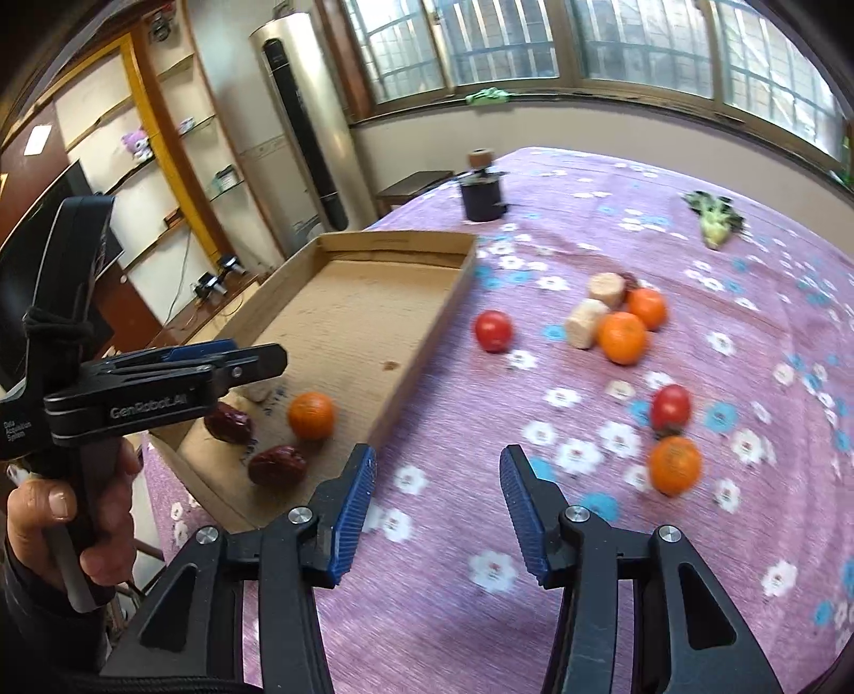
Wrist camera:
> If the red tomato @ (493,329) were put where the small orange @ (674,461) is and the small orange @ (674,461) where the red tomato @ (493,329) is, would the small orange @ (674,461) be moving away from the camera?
yes
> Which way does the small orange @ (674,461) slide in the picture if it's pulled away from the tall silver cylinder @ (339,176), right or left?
right
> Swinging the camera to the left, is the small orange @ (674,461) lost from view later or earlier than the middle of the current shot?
earlier
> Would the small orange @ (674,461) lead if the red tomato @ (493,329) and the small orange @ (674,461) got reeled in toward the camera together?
yes
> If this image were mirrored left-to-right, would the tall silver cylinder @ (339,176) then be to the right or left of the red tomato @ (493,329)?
right
